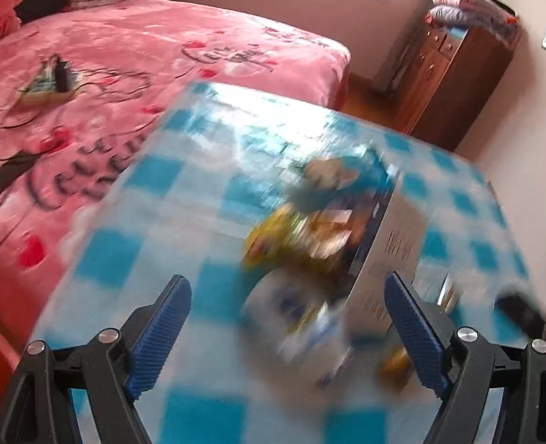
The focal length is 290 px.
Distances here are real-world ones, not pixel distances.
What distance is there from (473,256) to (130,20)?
1475mm

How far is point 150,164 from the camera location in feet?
0.978

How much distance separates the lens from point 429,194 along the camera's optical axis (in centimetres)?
39.0

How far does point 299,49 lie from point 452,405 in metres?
1.238

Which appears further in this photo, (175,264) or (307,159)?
(307,159)

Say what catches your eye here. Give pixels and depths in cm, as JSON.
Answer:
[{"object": "blue label", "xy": [286, 316], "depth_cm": 21.0}]

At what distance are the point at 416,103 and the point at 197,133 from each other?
1617 millimetres

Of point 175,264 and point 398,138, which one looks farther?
point 398,138

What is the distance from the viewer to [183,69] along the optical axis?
66.1 centimetres

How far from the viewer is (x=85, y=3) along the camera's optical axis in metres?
1.039

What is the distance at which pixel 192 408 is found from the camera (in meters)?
0.162

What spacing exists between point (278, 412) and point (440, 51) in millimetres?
1855

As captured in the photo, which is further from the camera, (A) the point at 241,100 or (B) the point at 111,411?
(A) the point at 241,100

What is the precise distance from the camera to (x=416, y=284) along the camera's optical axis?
276mm

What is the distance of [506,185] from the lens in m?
0.881

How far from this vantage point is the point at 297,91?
70.8 cm

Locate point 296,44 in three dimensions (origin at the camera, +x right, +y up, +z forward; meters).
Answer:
(0.097, 0.771, 1.069)

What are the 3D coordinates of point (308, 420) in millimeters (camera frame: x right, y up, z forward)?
(24, -148, 173)
